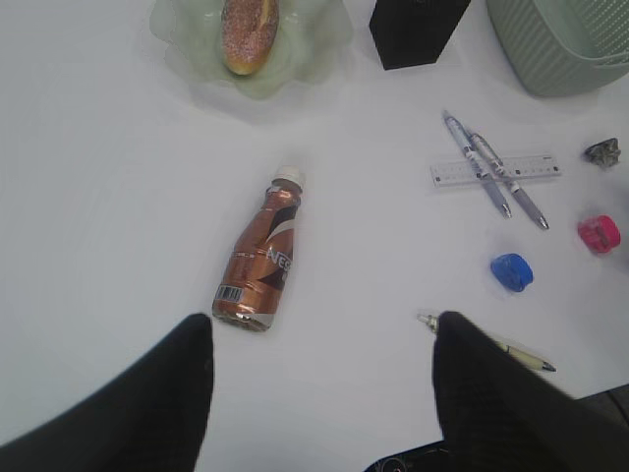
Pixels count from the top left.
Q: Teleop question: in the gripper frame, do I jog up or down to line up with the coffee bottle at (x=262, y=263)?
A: Down
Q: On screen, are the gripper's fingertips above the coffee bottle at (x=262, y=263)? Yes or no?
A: No
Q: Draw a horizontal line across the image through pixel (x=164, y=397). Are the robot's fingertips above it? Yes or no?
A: Yes
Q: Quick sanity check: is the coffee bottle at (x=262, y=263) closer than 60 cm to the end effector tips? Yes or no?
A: Yes
